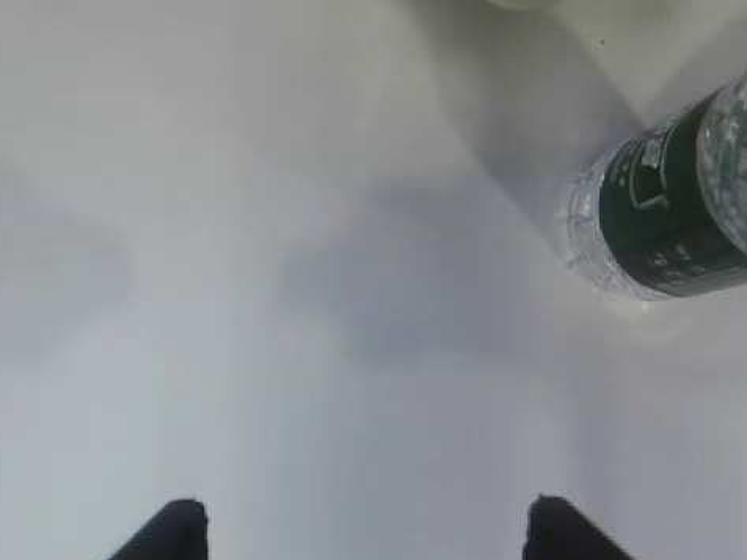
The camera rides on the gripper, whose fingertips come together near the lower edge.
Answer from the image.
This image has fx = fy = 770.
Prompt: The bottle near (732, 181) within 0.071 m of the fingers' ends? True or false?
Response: false

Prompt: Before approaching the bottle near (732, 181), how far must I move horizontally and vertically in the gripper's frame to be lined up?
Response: 0.090 m right, then 0.043 m up

